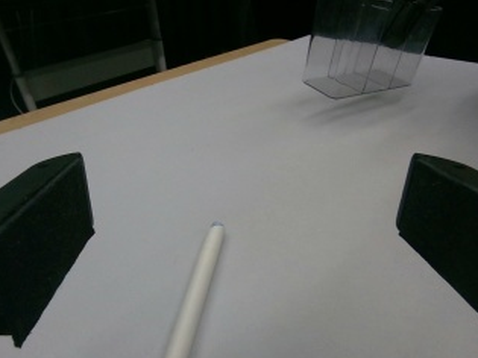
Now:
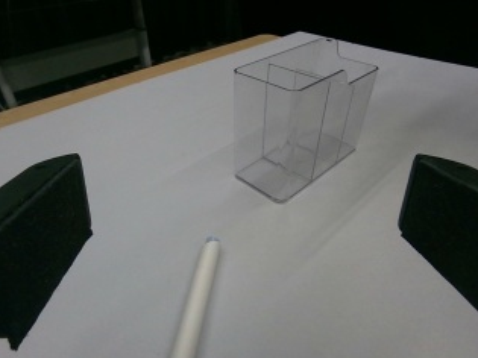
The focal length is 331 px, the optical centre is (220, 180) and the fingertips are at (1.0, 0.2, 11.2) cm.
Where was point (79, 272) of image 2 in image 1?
[84, 272]
